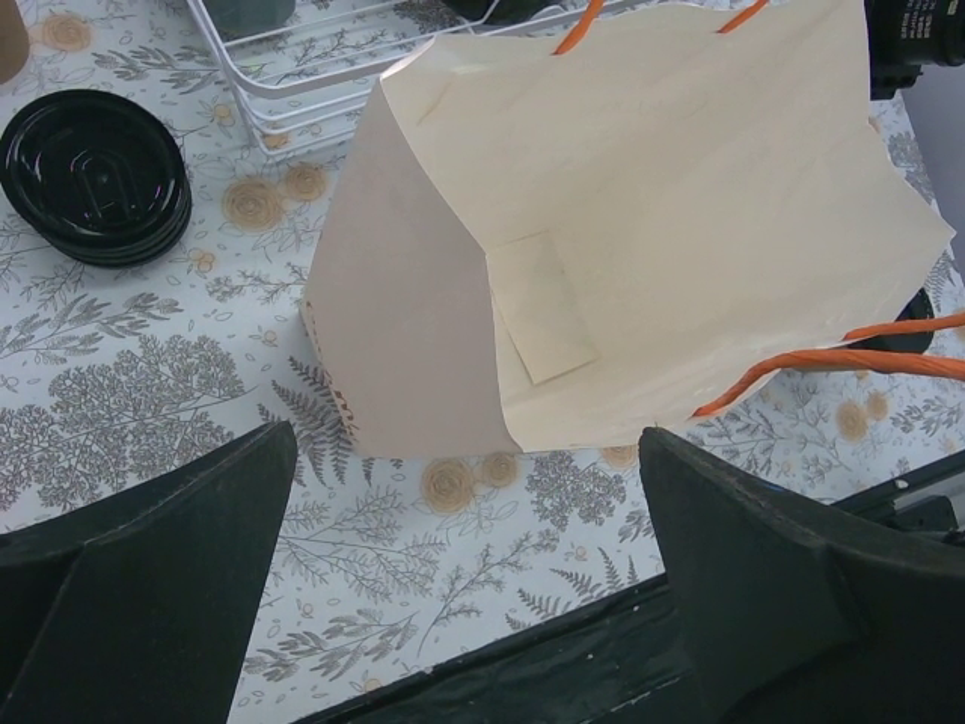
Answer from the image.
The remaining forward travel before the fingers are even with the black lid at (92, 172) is 210 millimeters.
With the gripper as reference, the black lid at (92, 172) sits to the left.
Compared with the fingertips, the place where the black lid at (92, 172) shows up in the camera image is higher.
